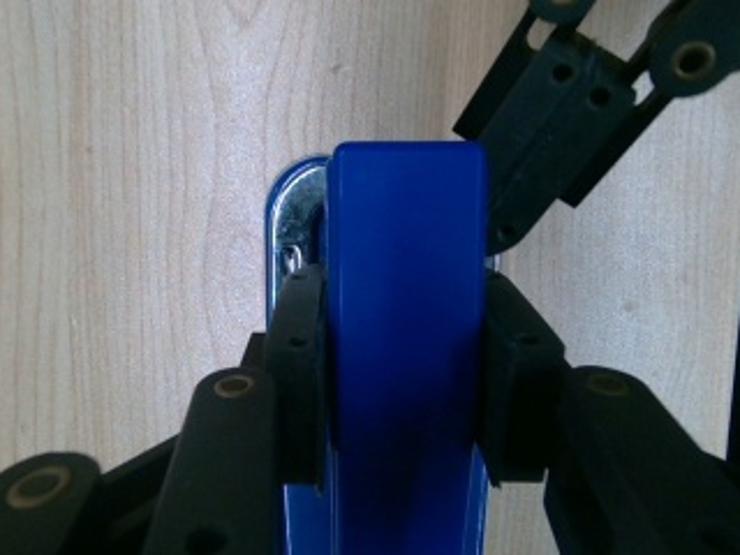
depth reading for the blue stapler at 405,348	69 millimetres
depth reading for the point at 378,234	68 millimetres
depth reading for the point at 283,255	104 millimetres
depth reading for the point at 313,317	73 millimetres
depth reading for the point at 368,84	128 millimetres
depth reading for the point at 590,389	64 millimetres
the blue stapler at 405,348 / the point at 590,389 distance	24 millimetres
